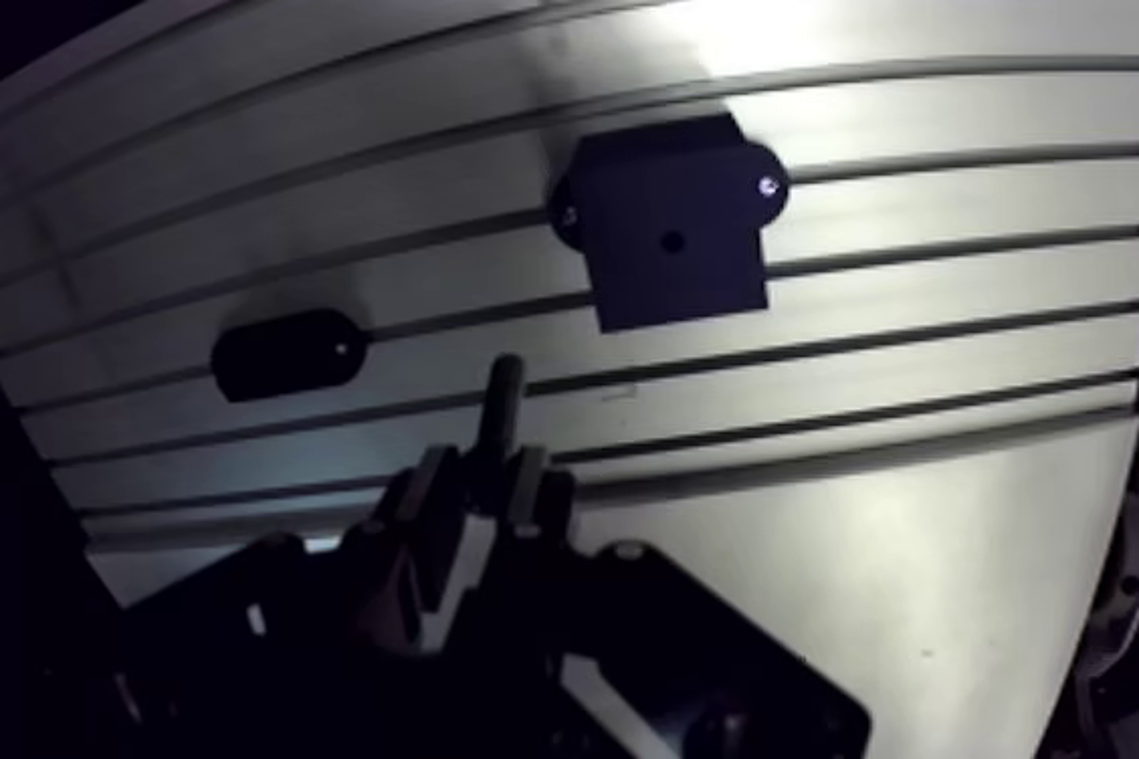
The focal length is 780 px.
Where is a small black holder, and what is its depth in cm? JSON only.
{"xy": [669, 192], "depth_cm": 30.6}
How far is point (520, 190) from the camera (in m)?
0.376
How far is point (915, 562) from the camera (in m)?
0.492
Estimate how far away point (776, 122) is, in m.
0.355
